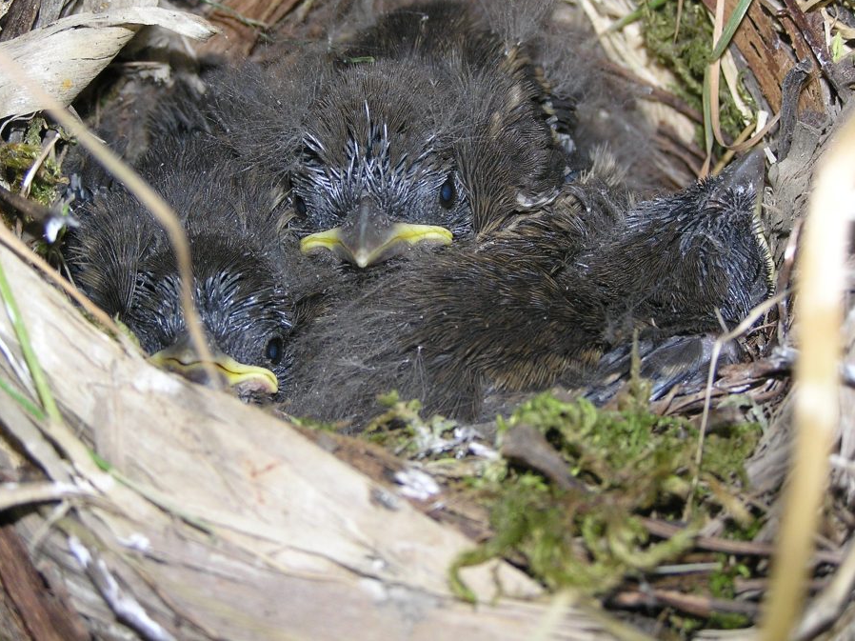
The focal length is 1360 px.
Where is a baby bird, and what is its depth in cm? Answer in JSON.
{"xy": [551, 304], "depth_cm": 12.1}
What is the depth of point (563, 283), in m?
0.123
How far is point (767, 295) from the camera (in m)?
0.125
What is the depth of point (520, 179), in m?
0.139
